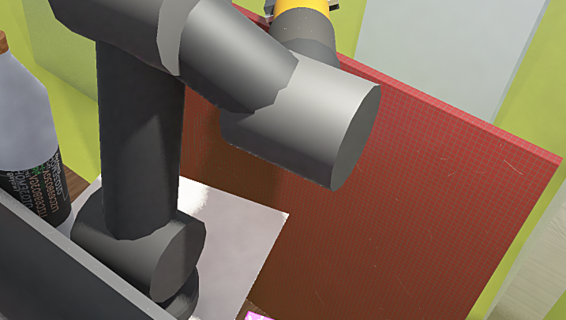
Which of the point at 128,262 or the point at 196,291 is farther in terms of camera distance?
the point at 196,291

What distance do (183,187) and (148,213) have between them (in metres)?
0.312

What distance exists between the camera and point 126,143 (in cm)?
51.1

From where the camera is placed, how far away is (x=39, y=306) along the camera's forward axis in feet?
2.243

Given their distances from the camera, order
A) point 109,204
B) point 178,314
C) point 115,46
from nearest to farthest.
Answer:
point 115,46 → point 109,204 → point 178,314

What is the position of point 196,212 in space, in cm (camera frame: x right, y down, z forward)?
(-13.5, 8.2, 83.9)

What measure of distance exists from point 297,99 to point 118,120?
0.565 feet

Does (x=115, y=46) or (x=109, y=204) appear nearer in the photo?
(x=115, y=46)

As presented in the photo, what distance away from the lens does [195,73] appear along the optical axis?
0.457 meters

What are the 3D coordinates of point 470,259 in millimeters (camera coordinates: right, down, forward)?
(288, 154, 815)

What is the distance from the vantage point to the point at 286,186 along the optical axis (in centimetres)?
100.4

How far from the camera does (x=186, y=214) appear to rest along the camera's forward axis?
2.038 ft

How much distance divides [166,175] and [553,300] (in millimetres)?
1213

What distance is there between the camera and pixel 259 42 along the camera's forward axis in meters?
0.460

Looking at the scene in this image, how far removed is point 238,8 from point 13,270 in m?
0.514

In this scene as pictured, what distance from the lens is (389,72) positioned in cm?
200.4

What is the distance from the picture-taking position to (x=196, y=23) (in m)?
0.441

